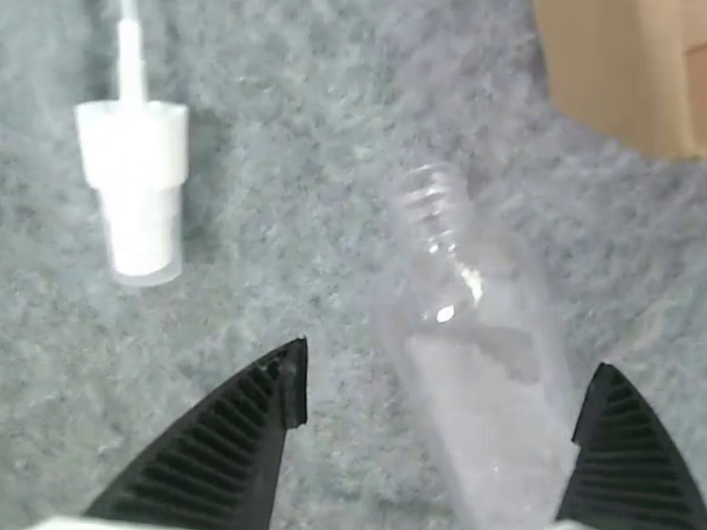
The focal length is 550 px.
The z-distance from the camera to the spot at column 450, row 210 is 0.149 m.
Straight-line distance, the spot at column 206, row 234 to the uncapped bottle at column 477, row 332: 0.084 m.
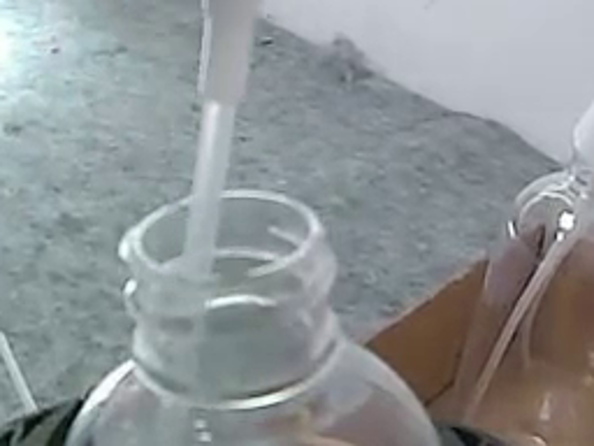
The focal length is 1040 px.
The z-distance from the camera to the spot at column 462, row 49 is 0.602 m.
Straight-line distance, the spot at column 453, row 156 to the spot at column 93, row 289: 0.250 m.
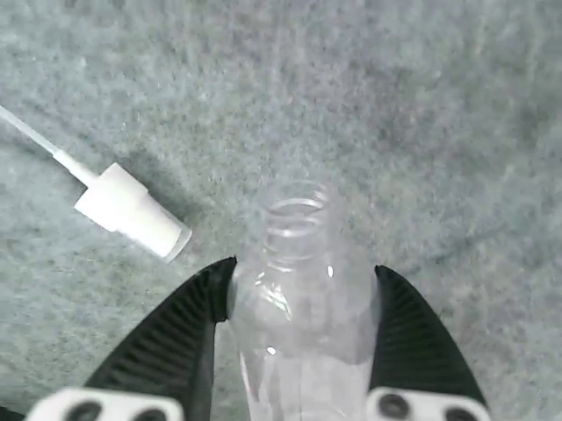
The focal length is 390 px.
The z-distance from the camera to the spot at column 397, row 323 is 0.103 m.
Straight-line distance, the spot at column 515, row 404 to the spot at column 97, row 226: 0.235 m.
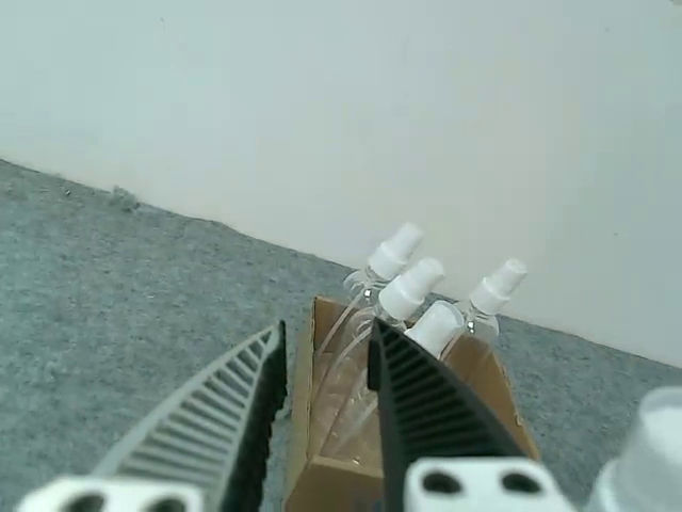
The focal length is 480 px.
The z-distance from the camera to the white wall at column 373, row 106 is 0.494 m.
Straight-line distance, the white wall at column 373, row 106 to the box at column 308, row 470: 0.362 m.
